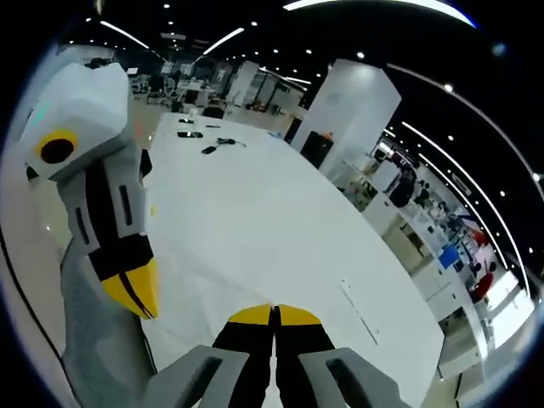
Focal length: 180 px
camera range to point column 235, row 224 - 0.56 m
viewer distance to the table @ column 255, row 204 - 0.68 m
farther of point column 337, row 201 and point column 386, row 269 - Point column 337, row 201
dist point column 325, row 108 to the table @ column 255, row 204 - 2.83 m
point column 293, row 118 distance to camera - 3.34 m
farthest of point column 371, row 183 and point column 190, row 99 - Point column 190, row 99
